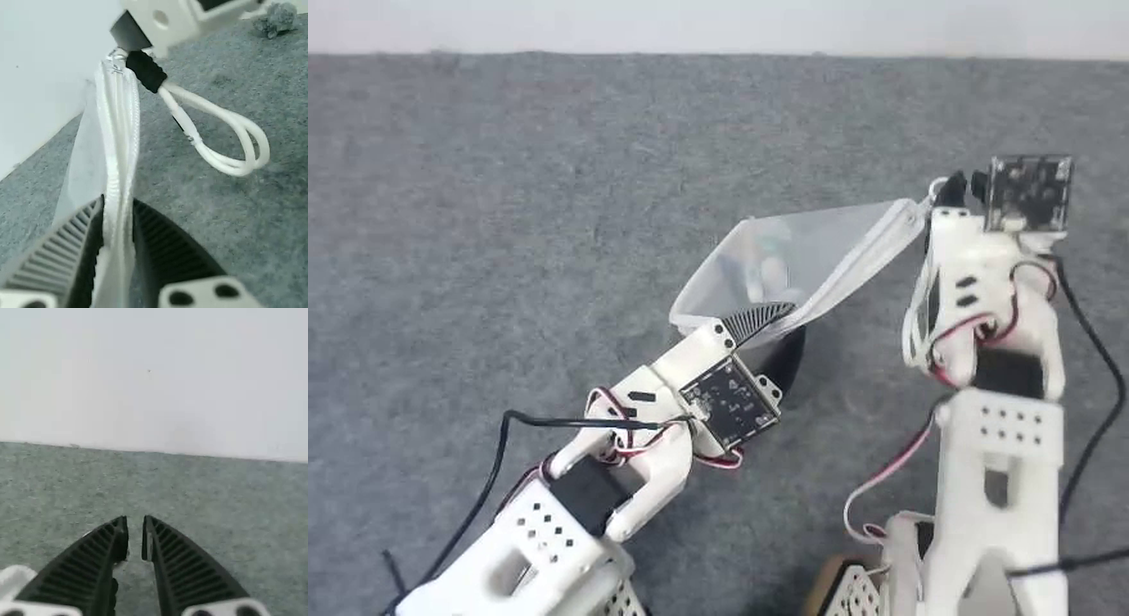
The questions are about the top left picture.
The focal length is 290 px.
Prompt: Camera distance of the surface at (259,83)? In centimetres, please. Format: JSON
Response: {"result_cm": 35}

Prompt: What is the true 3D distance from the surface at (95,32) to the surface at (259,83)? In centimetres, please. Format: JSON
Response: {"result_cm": 27}

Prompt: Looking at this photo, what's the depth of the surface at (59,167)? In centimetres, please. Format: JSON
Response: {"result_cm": 38}

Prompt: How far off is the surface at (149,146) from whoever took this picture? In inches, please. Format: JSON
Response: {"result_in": 13}

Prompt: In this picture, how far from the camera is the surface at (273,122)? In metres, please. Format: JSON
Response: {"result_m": 0.30}

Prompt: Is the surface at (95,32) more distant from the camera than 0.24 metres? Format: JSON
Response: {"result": true}

